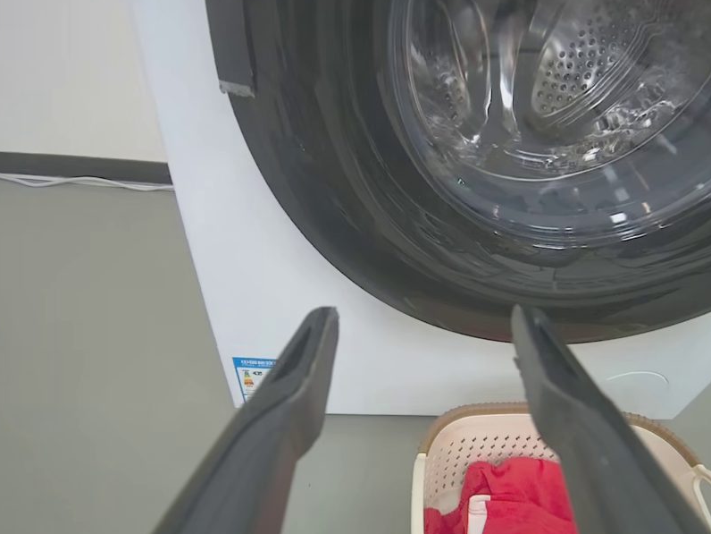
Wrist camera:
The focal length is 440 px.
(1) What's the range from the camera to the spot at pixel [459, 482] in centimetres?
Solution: 47.4 cm
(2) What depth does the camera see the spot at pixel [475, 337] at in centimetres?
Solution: 42.2 cm
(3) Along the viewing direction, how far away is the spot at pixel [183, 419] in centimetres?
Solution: 60.5 cm
